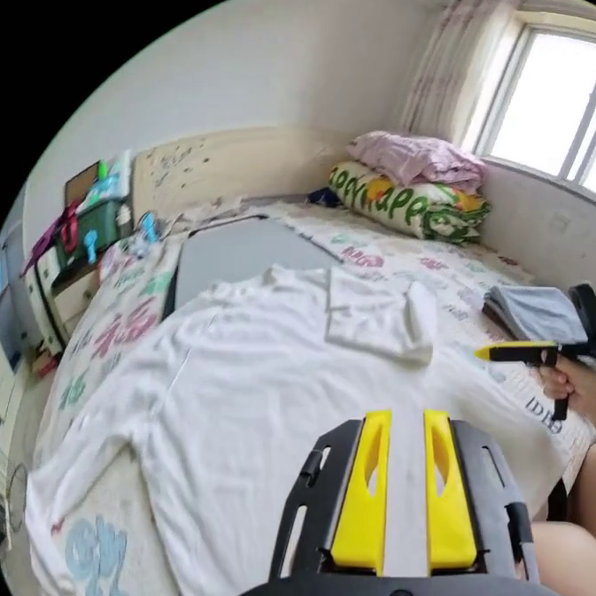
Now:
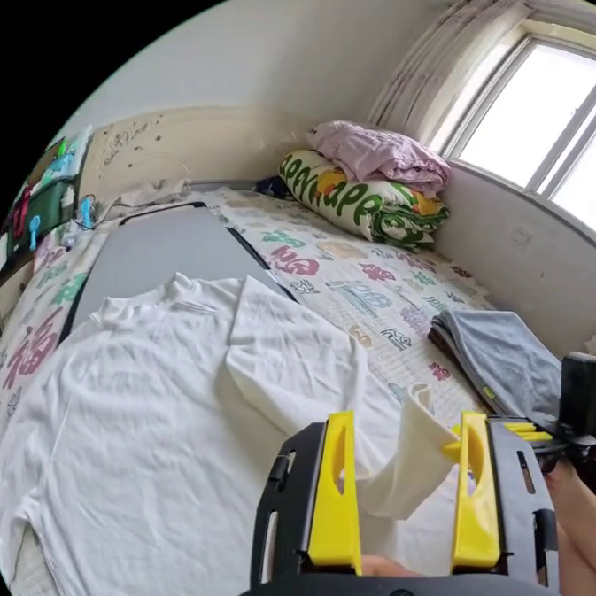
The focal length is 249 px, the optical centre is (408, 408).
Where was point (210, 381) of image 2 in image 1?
[318, 333]
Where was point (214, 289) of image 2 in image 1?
[306, 276]
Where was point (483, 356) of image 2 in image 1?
[531, 323]
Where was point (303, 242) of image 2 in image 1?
[365, 242]
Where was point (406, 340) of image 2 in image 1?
[463, 313]
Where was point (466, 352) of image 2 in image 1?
[515, 320]
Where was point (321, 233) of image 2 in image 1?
[378, 234]
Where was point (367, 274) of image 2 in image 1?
[425, 265]
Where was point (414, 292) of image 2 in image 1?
[467, 278]
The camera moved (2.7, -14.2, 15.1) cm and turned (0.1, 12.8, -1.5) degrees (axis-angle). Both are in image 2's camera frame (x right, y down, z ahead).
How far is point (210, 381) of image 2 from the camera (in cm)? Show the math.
In image 1: (318, 333)
Lens distortion: too large to triangulate
Estimated depth: about 37.3 cm
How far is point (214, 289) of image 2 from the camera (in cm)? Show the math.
In image 1: (306, 276)
Lens distortion: too large to triangulate
Estimated depth: about 51.3 cm
